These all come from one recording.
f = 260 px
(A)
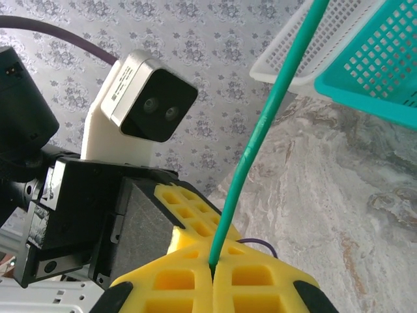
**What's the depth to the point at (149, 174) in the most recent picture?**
Roughly 16 cm.

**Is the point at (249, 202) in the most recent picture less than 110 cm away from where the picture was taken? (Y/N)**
Y.

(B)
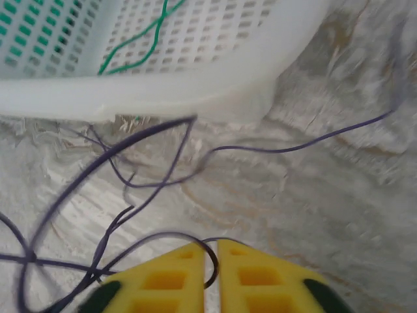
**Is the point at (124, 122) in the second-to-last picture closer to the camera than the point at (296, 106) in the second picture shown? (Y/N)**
Y.

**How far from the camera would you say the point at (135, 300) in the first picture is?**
Roughly 6 cm.

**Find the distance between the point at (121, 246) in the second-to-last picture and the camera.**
Roughly 13 cm.

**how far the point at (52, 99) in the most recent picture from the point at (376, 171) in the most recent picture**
Roughly 16 cm.

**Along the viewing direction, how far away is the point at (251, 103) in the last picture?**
Roughly 17 cm.

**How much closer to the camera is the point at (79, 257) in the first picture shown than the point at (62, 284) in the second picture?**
6 cm.

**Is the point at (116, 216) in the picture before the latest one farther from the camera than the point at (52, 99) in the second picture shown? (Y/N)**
Y.

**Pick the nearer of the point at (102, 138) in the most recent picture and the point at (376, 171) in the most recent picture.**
The point at (376, 171) in the most recent picture.

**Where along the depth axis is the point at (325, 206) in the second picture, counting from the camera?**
Roughly 14 cm.

